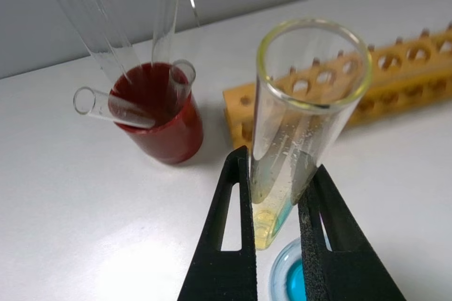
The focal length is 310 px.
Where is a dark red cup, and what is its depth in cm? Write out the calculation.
Pixel: (169, 142)
Edge pixels: (127, 73), (190, 157)
Span in pixels = sqrt((190 - 127)**2 + (157 - 73)**2) = 105 px
Actual span ~ 10.9 cm
Depth = focal length * actual span / span in pixels = 310 * 10.9 / 105 = 32.2 cm
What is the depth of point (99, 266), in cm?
32.7
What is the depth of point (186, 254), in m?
0.32
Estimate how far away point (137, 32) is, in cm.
43.0
